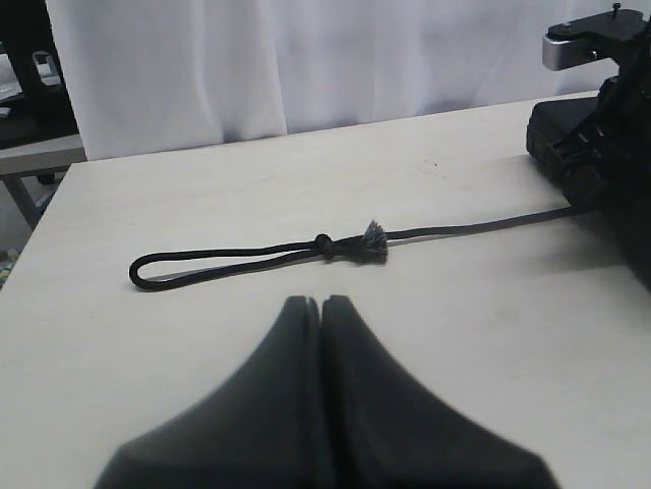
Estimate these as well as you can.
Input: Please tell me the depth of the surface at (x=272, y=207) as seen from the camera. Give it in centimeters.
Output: 53.3 cm
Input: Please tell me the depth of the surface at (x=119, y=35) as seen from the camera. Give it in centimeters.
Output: 59.0 cm
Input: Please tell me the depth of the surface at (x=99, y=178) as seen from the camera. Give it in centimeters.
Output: 62.4 cm
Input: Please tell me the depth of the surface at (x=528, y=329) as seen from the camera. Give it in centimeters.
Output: 35.9 cm
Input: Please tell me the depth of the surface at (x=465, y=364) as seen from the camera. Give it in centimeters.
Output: 33.8 cm
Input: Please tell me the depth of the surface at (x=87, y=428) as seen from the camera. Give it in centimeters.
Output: 32.0 cm
